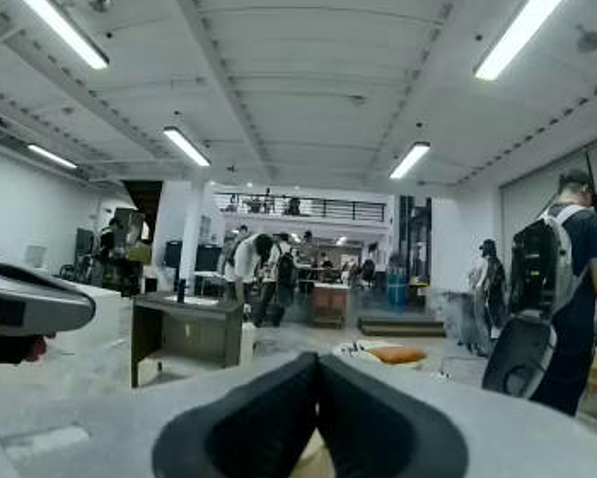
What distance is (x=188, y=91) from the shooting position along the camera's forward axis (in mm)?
2542

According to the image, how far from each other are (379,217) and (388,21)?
5.109 m

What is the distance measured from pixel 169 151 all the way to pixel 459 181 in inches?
213.97

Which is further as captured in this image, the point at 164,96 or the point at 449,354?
the point at 449,354

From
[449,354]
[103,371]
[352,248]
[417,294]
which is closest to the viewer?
[103,371]

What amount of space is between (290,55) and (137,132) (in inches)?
111.92

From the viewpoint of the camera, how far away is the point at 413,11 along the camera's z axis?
1336mm

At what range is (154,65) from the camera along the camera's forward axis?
2101mm

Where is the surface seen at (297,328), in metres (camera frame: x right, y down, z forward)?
(-0.024, 1.546, 4.346)

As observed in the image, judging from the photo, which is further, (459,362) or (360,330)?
(360,330)

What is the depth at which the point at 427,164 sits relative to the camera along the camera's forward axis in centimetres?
385.0

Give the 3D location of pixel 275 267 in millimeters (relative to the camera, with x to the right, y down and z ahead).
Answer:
(-387, 473, 4329)

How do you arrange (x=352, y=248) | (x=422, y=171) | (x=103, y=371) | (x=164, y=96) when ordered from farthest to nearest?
(x=352, y=248) > (x=422, y=171) > (x=164, y=96) > (x=103, y=371)

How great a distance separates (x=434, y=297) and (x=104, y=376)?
5.513 metres

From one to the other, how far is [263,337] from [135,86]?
362.9cm

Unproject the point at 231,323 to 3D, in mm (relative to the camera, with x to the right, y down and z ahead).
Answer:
(-509, 635, 1885)

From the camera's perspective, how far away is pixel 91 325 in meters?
2.247

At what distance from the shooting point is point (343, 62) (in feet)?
6.489

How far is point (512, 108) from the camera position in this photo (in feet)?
6.824

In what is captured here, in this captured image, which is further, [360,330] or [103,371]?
[360,330]

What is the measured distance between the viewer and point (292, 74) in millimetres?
2211

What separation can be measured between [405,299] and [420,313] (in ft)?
3.251

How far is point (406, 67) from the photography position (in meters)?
1.916
